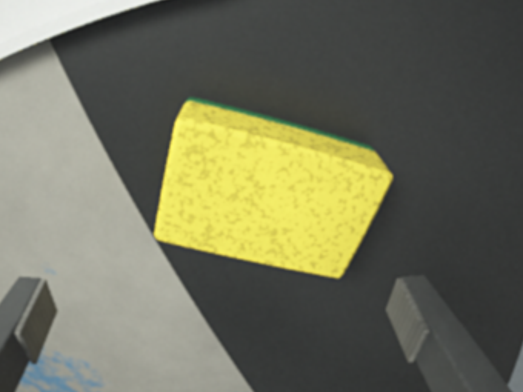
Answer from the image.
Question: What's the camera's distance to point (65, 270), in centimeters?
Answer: Depth: 21.3 cm.

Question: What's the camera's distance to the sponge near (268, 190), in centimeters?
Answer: It's roughly 15.3 cm from the lens.

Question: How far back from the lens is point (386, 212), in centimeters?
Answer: Depth: 19.9 cm.

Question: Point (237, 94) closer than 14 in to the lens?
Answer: Yes.

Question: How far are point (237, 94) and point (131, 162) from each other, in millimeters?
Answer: Estimated: 62 mm.

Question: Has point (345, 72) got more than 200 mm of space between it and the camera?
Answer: No.

